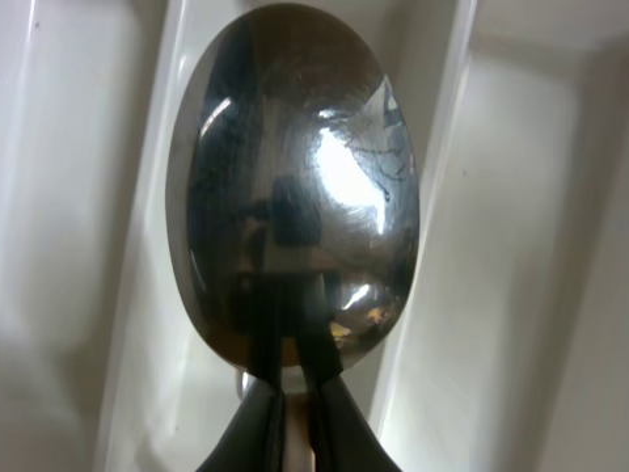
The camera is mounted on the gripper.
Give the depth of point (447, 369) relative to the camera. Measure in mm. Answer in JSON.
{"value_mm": 206}
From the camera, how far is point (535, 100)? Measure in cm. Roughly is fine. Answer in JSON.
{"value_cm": 19}
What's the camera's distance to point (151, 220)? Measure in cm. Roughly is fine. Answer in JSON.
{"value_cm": 17}
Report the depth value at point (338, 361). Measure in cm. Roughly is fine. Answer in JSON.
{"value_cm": 8}
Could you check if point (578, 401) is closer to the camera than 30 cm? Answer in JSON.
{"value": true}
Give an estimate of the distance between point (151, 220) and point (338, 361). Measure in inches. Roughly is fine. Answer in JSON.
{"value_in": 5}
